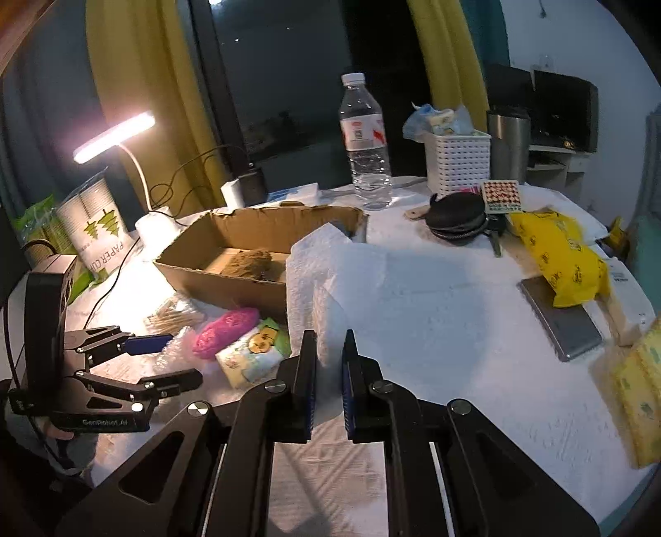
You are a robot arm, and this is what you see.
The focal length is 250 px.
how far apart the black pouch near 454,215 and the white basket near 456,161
132 millimeters
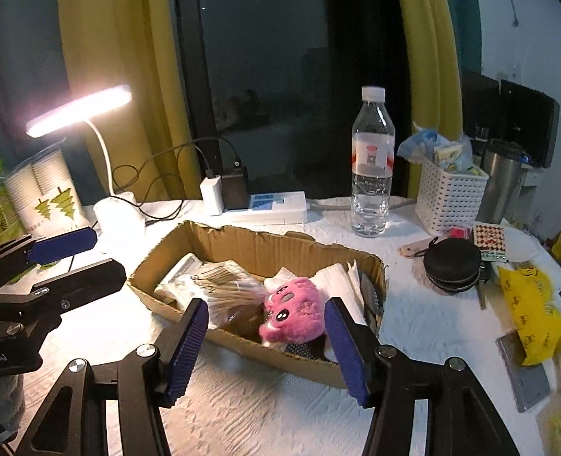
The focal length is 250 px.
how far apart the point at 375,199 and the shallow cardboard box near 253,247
188 millimeters
